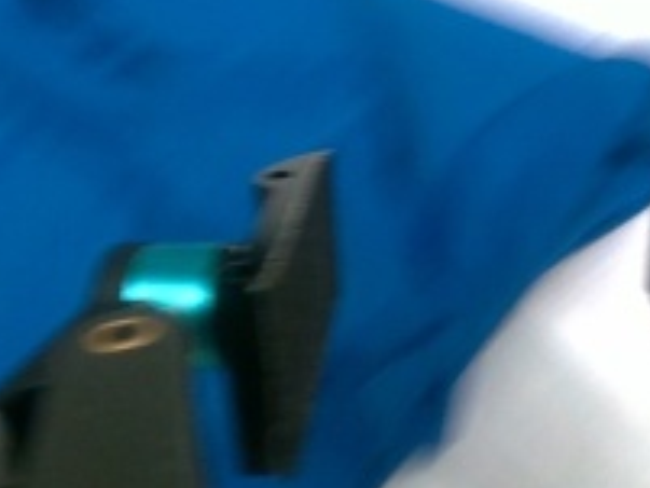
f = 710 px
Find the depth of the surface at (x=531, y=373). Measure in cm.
14.8 centimeters
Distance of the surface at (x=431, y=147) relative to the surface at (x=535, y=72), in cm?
3.7 centimeters
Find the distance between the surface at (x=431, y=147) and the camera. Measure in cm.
18.6 centimeters
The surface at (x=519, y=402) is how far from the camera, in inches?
5.8 inches
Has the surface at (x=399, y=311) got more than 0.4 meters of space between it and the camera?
no
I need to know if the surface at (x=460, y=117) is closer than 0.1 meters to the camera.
no
